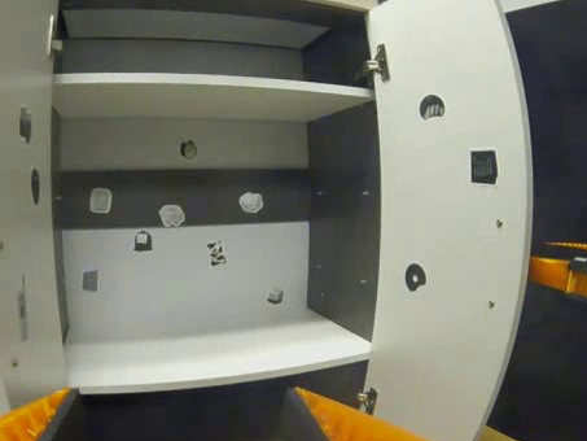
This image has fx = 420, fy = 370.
Determine whether the white two-door cabinet located at <200, 170> is positioned farther from the camera than the point at <356, 62>.
Yes.
Is the point at <122, 208> more than 300 mm from where the picture was taken?
Yes.
Which is closer to where the photo was taken from, the point at <473, 88> or the point at <276, 187>? Reply in plain English.
From the camera's viewpoint, the closer of the point at <473, 88> and the point at <276, 187> is the point at <473, 88>.
How far does the point at <334, 206> lie from the point of view of this shot? Reply in plain English.
The point at <334, 206> sits 742 mm from the camera.
From where this photo was taken, how far away is the point at <253, 190>? Reply in plain English.
From where the picture was taken, the point at <253, 190> is about 783 mm away.
Give me the depth of the point at <213, 398>. Reply in plain English.
The camera is separated from the point at <213, 398> by 744 mm.
